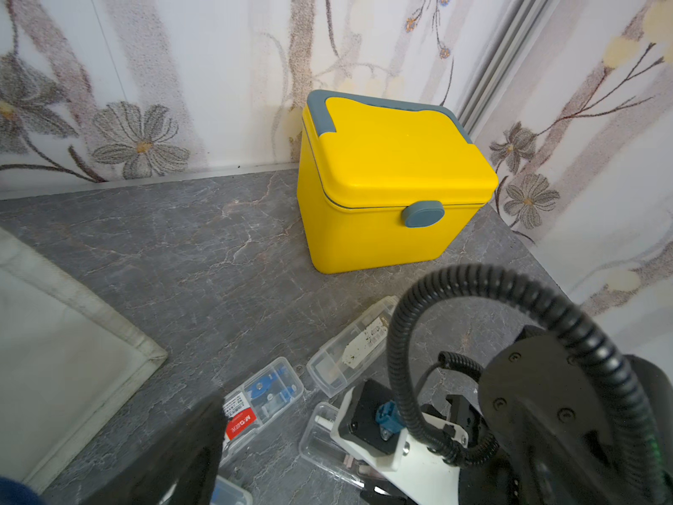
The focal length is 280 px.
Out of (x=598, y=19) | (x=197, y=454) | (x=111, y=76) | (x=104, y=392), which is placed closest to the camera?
(x=197, y=454)

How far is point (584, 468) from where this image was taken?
0.190 ft

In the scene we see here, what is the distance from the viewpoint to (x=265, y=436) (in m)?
0.259

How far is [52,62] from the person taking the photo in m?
0.303

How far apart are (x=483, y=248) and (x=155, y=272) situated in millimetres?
461

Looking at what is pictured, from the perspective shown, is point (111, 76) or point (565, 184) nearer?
point (111, 76)

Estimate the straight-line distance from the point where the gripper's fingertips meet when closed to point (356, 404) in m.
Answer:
0.076

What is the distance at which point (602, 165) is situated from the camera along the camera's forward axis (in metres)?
0.413

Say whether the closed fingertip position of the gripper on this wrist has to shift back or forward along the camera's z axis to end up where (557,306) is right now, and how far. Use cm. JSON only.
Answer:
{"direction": "back", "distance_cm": 3.2}

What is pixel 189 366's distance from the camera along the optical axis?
0.279 m

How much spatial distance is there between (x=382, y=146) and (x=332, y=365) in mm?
212

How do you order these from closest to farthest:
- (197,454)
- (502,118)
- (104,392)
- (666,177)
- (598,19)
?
(197,454) → (104,392) → (666,177) → (598,19) → (502,118)

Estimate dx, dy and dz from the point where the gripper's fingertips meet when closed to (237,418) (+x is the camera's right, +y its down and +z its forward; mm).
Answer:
(-93, 81, 156)

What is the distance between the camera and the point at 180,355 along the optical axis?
0.282 meters

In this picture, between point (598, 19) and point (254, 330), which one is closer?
point (254, 330)

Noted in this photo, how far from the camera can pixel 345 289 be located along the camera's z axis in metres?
0.358

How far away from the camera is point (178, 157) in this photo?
41.2cm

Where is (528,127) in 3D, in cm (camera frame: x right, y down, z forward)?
(36.7, -22.4, 50.0)

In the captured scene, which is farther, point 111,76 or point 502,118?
point 502,118

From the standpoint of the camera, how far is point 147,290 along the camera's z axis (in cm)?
30.8

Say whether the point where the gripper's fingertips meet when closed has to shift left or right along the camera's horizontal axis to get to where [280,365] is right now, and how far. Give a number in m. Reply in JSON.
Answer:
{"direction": "left", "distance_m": 0.063}

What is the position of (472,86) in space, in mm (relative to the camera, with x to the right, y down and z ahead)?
(285, -322, 555)

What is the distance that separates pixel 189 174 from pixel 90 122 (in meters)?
0.103

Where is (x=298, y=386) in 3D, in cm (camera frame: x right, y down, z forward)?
(-3.4, 11.9, 27.4)

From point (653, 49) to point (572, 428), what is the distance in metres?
0.534

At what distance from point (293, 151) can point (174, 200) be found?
0.647 ft

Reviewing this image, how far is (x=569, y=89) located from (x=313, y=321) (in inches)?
21.32
